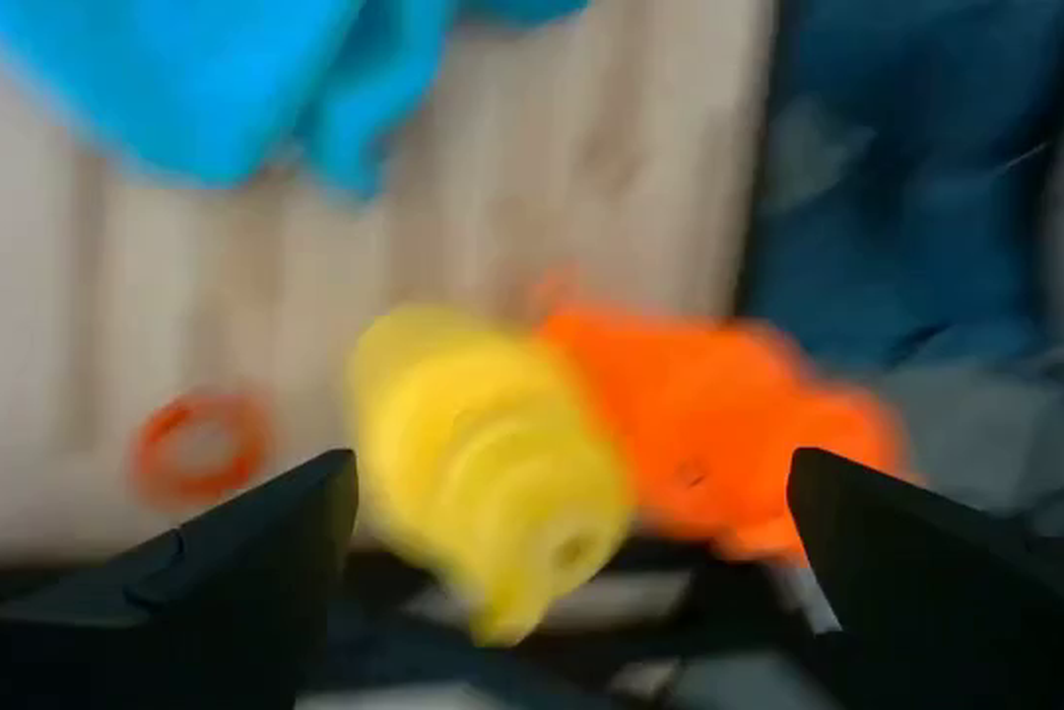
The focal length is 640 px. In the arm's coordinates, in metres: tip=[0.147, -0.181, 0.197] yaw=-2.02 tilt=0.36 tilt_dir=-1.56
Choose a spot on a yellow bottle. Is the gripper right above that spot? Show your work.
Yellow bottle: at (497, 496)
Spot straight below the gripper: (475, 382)
Gap right in the picture ≈ -0.006 m (as if seen from straight overhead; perspective puts the point's pixel right of the landing spot)
Gap up in the picture ≈ -0.016 m
Picture right, in the arm's axes = (cos(yaw), sin(yaw)) = (cos(-2.02), sin(-2.02)) = (-0.434, -0.901)
Picture up, in the arm's axes = (-sin(yaw), cos(yaw)) = (0.901, -0.434)
Move = gap right × picture right + gap up × picture up = -0.006 × (-0.434, -0.901) + (-0.016) × (0.901, -0.434) = (-0.012, 0.012) m
New position = tip + move = (0.147, -0.181) + (-0.012, 0.012) = (0.135, -0.169) m
Distance to move = √((-0.012)² + 0.012²) = 0.017 m
Lined up (within 0.02 m)? 0.017 < 0.02, so yes
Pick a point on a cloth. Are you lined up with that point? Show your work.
Cloth: at (203, 81)
Spot straight below the gripper: (475, 382)
Gap right in the picture ≈ -0.075 m
Gap up in the picture ≈ 0.098 m
Picture right, in the arm's axes = (cos(yaw), sin(yaw)) = (cos(-2.02), sin(-2.02)) = (-0.434, -0.901)
Picture up, in the arm's axes = (-sin(yaw), cos(yaw)) = (0.901, -0.434)
Move = gap right × picture right + gap up × picture up = -0.075 × (-0.434, -0.901) + 0.098 × (0.901, -0.434) = (0.121, 0.025) m
New position = tip + move = (0.147, -0.181) + (0.121, 0.025) = (0.268, -0.156) m
Distance to move = √(0.121² + 0.025²) = 0.124 m
Lined up (within 0.02 m)? 0.124 ≥ 0.02, so no
